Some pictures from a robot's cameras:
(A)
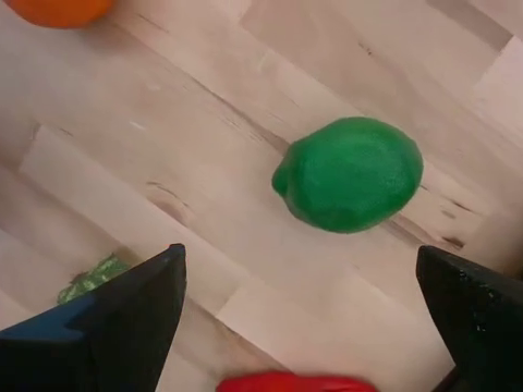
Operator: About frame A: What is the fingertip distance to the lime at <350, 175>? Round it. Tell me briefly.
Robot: Around 9 cm to the lime at <350, 175>.
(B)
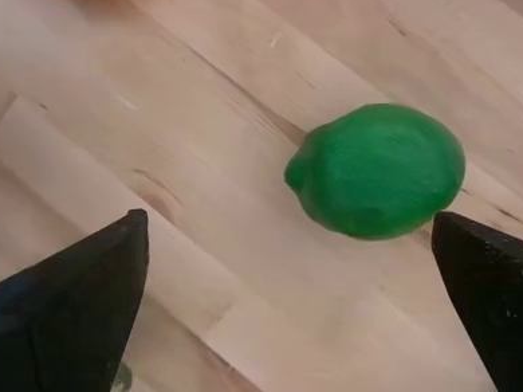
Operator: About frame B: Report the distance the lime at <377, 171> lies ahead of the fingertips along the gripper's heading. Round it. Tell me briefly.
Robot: 9 cm in the pointing direction.
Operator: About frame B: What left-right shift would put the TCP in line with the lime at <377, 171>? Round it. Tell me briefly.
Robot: 4 cm to the right.
